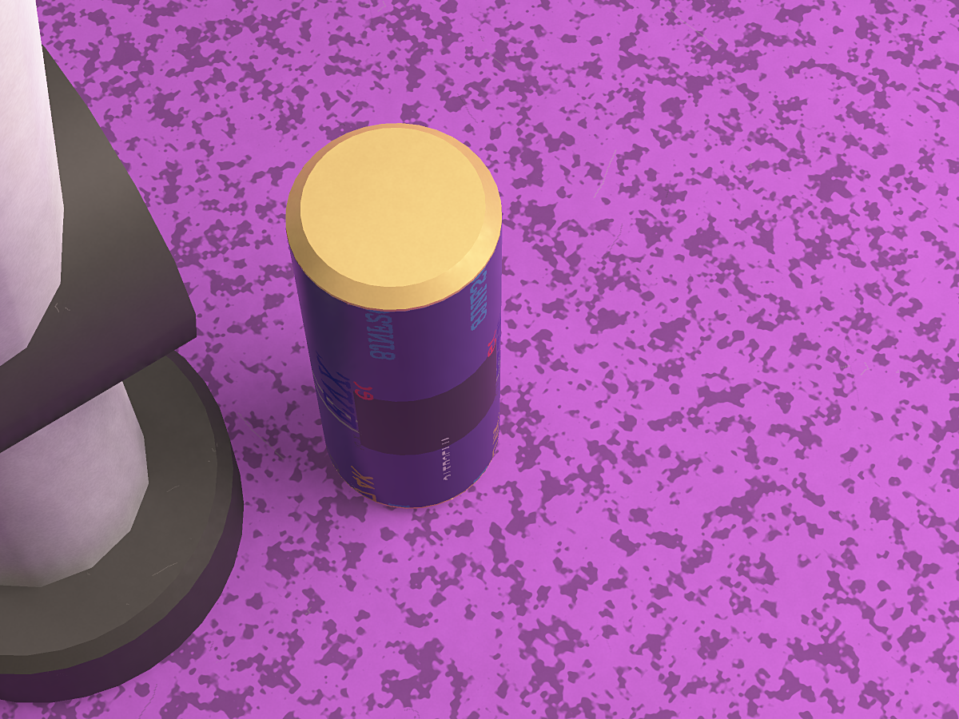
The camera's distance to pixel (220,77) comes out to 646 mm.
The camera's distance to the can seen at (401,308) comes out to 460 mm.
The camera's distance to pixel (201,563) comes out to 535 mm.
